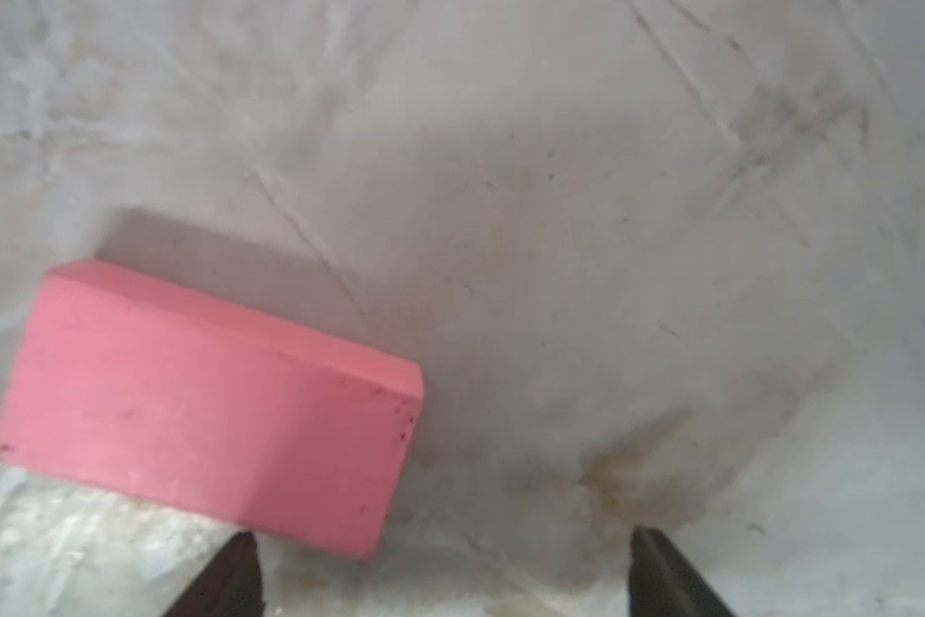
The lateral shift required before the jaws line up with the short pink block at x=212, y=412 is 0.037 meters left.
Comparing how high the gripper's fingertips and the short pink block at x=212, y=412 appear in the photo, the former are lower.
